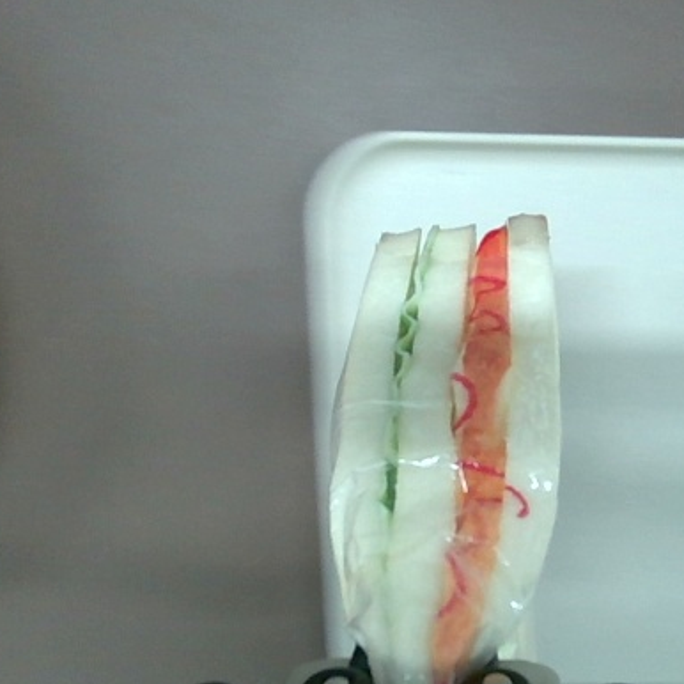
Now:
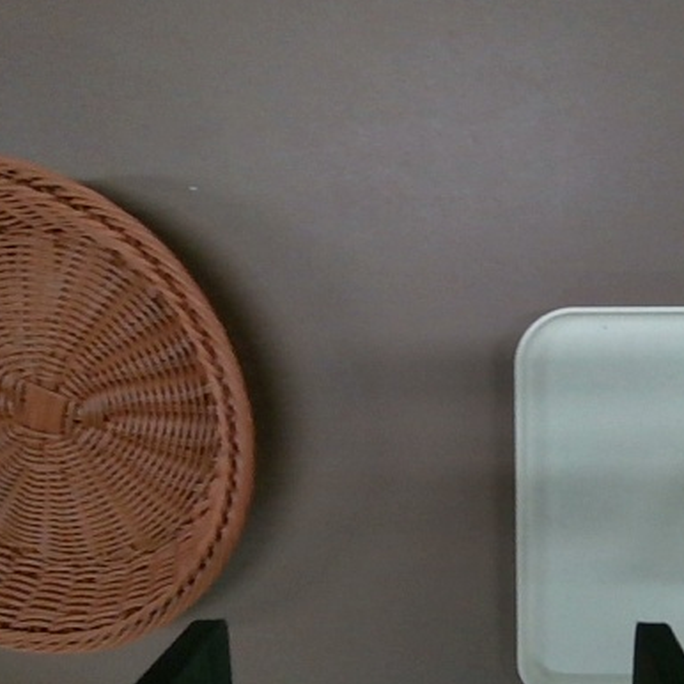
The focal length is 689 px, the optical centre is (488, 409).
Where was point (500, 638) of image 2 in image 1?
[312, 640]
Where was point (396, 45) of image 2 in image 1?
out of view
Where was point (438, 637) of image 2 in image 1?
[222, 639]
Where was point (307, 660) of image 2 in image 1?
[29, 677]
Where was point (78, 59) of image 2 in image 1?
out of view
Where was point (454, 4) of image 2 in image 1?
out of view
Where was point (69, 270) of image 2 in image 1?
out of view
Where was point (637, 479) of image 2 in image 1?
hidden
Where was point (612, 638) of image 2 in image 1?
hidden
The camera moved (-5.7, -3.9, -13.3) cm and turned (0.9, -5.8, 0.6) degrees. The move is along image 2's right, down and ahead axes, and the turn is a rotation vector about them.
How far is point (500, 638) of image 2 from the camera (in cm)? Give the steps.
Match in image 1: (312, 640)
Lens distortion: small
Corrected for the turn = (312, 640) rotated by (-0.9, 5.8, -0.6) degrees = (386, 649)
Disparity in x = 386 - 500 = -114 px
Pixels from centre = 386 - 488 = -102 px
Depth = (focal length · move right - pixels from centre · move ahead) / disparity = (689 · (-5.7) - (-102) · (-13.3)) / (-114) = (-3927.3 - 1356.6) / (-114) = -5283.9 / (-114) = 46.3 cm
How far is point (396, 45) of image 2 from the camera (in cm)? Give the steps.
Match in image 1: out of view, so can't triangulate
Depth by eye ≈ 37.7 cm
